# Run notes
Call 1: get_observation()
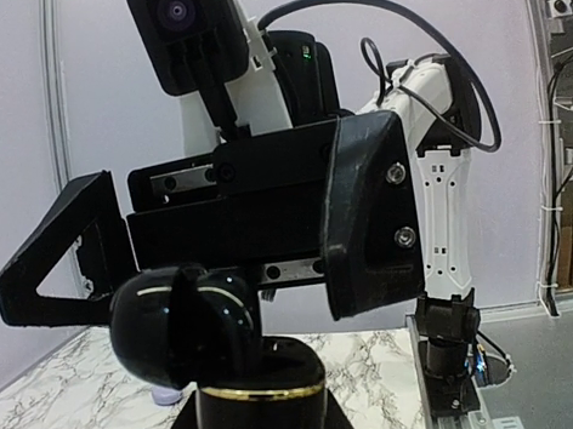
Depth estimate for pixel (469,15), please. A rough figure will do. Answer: Roughly 64 centimeters.
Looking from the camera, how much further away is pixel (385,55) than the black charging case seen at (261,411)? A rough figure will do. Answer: 63 centimeters.
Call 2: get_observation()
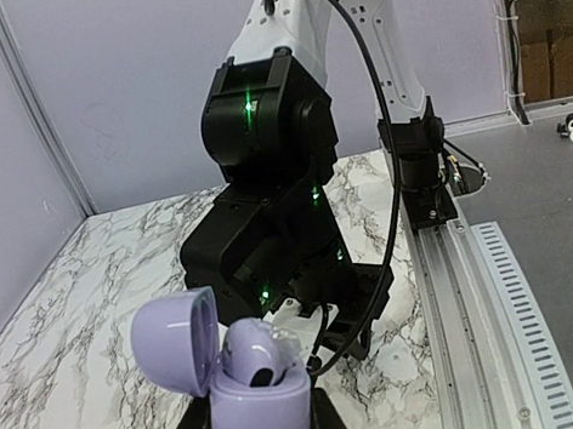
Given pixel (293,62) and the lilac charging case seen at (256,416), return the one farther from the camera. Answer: That's pixel (293,62).
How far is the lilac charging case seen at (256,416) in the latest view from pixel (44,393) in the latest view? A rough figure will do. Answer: Close to 55 centimeters.
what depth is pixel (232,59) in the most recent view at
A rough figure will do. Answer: 28 centimeters.
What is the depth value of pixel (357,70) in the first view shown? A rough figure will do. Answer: I'd say 70 centimeters.
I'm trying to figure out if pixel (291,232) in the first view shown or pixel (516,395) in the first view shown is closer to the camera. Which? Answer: I'd say pixel (291,232) in the first view shown.
